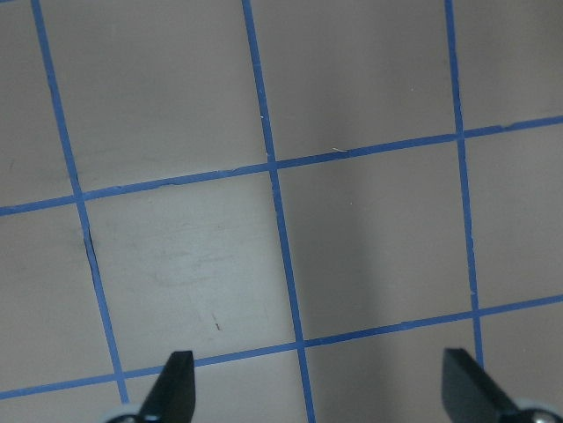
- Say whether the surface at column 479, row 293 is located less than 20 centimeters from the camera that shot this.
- No.
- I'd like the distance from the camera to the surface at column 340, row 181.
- Somewhere near 51.4 centimeters.
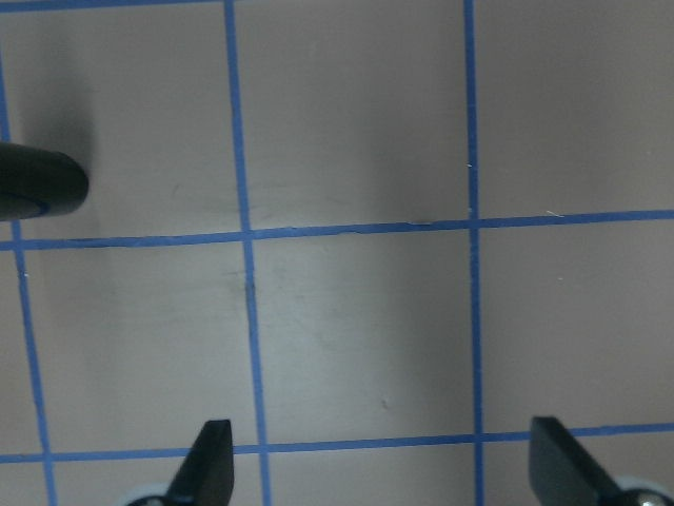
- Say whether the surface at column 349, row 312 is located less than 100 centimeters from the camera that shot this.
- Yes.
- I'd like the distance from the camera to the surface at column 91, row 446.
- Somewhere near 53.8 centimeters.
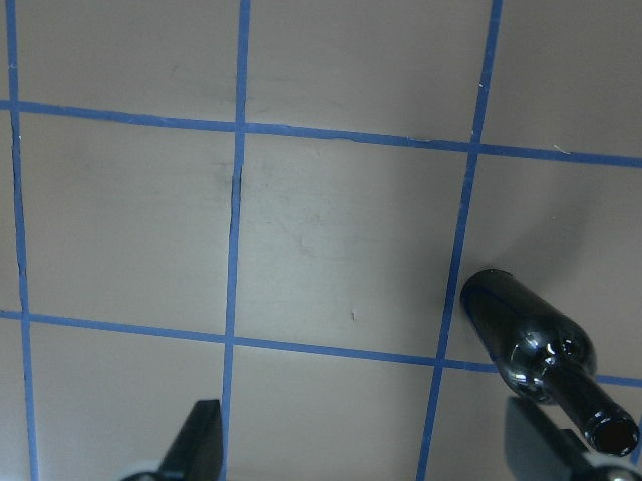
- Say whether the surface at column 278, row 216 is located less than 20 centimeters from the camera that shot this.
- No.
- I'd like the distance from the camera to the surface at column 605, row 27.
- Somewhere near 43.9 centimeters.
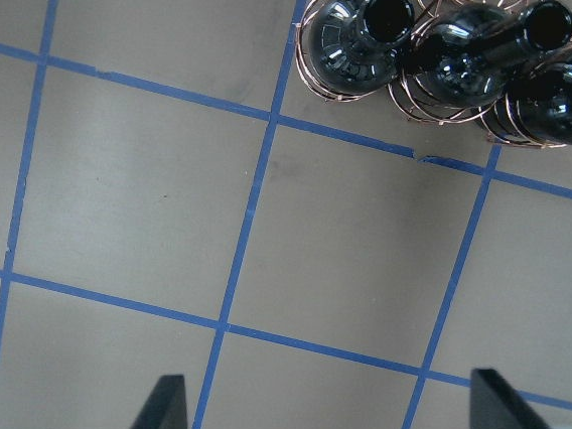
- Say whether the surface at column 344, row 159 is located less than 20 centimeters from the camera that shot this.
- No.
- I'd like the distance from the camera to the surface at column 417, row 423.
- Somewhere near 54.8 centimeters.
